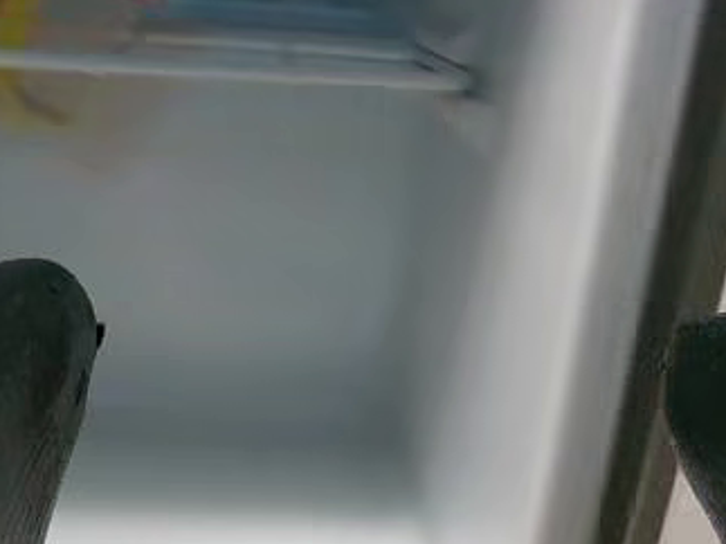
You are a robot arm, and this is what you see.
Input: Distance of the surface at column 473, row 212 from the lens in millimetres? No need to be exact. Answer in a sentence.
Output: Measured from the camera, the surface at column 473, row 212 is 312mm away.
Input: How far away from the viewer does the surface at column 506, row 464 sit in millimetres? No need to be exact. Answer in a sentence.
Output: The surface at column 506, row 464 appears at a camera distance of 278mm.
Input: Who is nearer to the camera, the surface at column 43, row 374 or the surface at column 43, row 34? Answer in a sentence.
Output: Of the surface at column 43, row 374 and the surface at column 43, row 34, the shallower in depth is the surface at column 43, row 374.
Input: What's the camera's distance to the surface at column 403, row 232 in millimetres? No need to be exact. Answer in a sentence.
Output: The surface at column 403, row 232 appears at a camera distance of 405mm.
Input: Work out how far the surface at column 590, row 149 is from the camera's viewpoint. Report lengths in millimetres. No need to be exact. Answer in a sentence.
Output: The distance between the camera and the surface at column 590, row 149 comes out to 223mm.
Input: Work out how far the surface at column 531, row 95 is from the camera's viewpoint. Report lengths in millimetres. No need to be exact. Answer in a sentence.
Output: The estimated depth of the surface at column 531, row 95 from the camera is 261mm.
